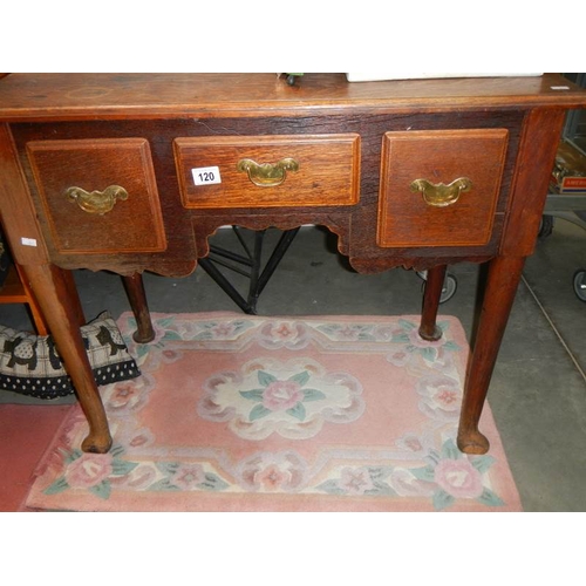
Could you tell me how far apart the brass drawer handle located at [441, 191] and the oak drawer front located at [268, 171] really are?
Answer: 0.29 m
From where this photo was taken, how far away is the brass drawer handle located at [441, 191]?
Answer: 1.42 m
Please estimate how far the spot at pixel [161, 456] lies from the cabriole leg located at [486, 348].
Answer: 0.71 m
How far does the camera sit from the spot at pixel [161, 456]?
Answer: 1.77 m
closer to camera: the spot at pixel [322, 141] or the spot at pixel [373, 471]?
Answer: the spot at pixel [322, 141]
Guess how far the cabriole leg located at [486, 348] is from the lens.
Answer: 1.61 m
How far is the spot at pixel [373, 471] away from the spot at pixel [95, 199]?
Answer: 0.78 m
